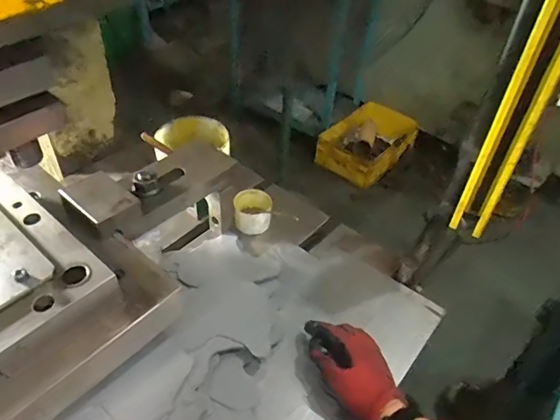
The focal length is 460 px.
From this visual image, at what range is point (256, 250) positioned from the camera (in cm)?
77.3

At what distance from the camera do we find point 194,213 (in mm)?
815

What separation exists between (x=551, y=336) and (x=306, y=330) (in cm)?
74.2

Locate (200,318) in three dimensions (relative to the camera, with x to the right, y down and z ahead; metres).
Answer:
(-0.107, 0.145, 0.613)

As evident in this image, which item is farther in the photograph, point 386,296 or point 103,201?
point 386,296

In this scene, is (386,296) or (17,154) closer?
(17,154)

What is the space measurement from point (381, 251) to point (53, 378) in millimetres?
567

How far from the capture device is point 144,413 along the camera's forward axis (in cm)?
49.2

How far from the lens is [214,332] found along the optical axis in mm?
616

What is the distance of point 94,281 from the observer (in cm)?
46.3

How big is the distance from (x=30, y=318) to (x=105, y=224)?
15.8cm

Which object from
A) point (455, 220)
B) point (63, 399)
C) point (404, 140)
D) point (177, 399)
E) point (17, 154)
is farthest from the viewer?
point (404, 140)

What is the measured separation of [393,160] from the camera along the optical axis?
7.629ft

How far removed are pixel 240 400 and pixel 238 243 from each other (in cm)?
28.2

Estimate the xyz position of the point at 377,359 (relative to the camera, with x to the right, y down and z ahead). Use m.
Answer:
(0.124, 0.192, 0.597)

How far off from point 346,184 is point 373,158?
0.938ft

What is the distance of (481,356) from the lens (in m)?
1.607

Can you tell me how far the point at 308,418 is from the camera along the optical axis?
56.9 centimetres

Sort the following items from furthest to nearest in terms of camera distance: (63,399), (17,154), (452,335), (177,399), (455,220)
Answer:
(452,335)
(455,220)
(177,399)
(63,399)
(17,154)

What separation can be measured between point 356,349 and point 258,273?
0.211 m

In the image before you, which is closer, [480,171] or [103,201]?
[103,201]

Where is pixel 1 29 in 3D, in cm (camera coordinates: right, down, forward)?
(-15.9, -10.3, 25.4)

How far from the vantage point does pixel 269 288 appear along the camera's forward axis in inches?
28.07
